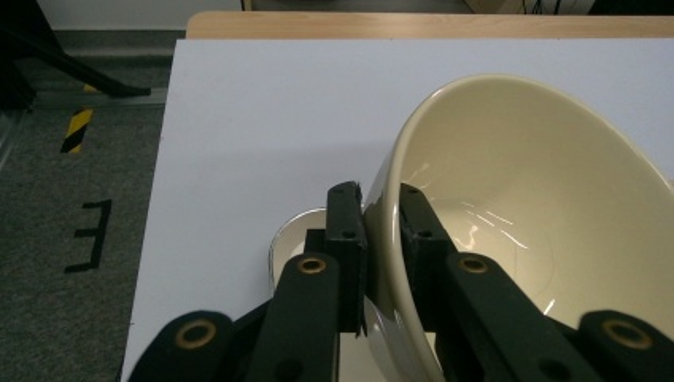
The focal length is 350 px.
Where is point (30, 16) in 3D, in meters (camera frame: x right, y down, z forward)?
(-0.903, -0.513, 1.012)

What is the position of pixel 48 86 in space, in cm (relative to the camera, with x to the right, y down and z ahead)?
(-97.6, -35.2, 115.4)

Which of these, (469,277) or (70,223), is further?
(70,223)

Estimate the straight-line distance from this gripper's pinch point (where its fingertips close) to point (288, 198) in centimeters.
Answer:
11.1

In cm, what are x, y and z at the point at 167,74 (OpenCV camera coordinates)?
(-62.5, -43.0, 126.1)

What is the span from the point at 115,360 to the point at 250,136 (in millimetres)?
714

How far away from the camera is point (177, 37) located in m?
1.291

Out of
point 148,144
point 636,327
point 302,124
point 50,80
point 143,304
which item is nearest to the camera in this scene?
point 636,327

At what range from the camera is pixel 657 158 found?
27.9cm

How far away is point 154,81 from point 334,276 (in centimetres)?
139.3

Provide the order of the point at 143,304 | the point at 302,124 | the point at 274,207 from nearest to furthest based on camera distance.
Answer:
the point at 143,304 → the point at 274,207 → the point at 302,124

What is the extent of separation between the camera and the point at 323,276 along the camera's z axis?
0.221 feet

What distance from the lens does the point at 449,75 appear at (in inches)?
12.50

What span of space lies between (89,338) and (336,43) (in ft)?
2.594

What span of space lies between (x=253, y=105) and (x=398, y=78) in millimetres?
130

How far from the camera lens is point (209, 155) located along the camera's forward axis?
0.758ft

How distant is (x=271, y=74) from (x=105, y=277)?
0.762 m

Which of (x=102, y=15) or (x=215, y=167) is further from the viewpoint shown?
(x=102, y=15)

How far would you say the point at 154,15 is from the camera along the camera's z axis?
121.2 centimetres

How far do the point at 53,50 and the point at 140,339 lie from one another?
123.0 cm

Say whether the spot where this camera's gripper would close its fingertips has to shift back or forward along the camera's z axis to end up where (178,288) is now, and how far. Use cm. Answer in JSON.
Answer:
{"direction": "forward", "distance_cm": 6.2}

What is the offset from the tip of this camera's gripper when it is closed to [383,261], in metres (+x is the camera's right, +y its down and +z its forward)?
(0.001, 0.009, -0.033)

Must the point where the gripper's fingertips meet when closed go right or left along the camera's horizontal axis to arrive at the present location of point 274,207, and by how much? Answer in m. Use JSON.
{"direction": "left", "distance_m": 0.048}

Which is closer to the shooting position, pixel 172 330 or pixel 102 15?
pixel 172 330

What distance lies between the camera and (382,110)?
27.8 centimetres

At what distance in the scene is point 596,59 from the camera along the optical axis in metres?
0.365

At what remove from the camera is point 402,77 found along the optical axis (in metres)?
0.309
